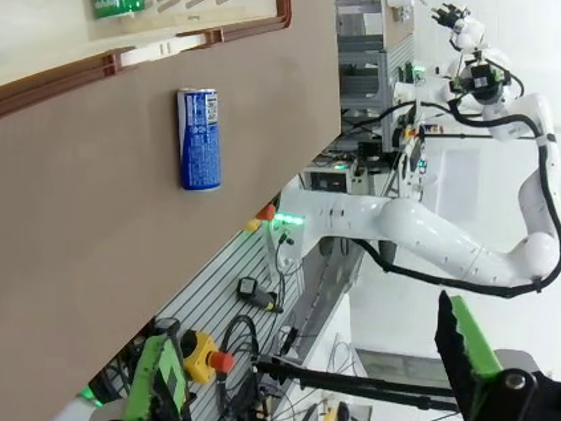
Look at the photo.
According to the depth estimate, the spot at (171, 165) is 62 cm from the camera.
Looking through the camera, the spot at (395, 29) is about 275 cm away.
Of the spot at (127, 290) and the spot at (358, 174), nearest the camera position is the spot at (127, 290).
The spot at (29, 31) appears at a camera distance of 38 cm.
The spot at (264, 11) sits 42 cm from the camera.
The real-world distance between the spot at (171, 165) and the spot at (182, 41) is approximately 34 cm.
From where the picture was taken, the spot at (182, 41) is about 29 cm away.
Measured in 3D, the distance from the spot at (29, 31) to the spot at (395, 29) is 271 cm.
